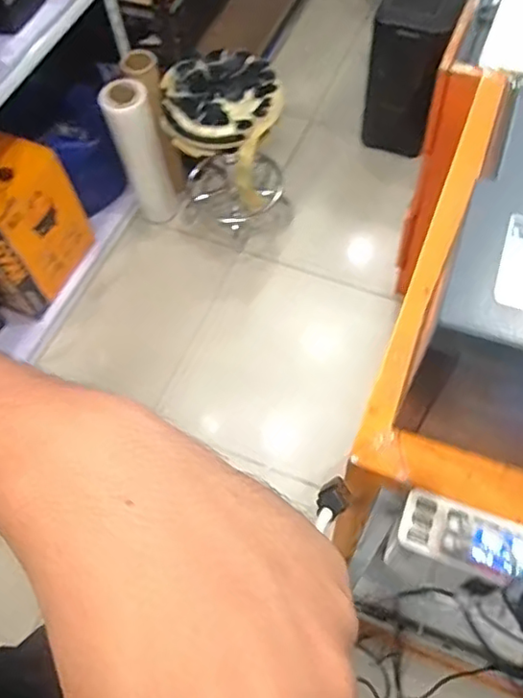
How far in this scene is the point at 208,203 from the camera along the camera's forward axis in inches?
77.59

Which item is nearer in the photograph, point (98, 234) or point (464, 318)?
point (464, 318)

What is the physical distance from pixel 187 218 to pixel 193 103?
45.0 cm

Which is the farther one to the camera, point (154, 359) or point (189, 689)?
point (154, 359)

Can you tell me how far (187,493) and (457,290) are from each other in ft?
0.585

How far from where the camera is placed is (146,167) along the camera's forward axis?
1925 mm

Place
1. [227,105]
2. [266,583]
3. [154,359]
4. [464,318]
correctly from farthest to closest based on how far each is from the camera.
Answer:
[154,359]
[227,105]
[464,318]
[266,583]

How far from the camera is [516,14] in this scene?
367 millimetres

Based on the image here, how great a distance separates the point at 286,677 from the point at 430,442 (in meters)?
0.279

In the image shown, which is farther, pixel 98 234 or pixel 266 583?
pixel 98 234

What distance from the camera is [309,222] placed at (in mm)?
1943

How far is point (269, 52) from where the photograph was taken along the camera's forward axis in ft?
7.795

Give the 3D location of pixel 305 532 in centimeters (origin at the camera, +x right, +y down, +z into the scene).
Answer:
(1.3, 5.5, 17.9)

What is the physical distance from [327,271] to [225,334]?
0.391m

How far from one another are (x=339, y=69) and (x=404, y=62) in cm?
65.6

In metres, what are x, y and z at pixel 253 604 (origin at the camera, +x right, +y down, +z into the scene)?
(-0.002, 0.065, 0.153)

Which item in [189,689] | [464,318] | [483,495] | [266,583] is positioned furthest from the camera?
[483,495]

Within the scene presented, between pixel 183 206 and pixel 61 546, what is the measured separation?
1911 mm

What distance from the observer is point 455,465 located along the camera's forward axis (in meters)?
0.394

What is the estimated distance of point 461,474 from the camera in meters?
0.391

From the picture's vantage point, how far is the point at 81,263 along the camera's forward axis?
1.847 metres

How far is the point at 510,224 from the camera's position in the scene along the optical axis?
0.301 meters

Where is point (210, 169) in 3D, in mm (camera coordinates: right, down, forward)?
(-169, -599, 1996)
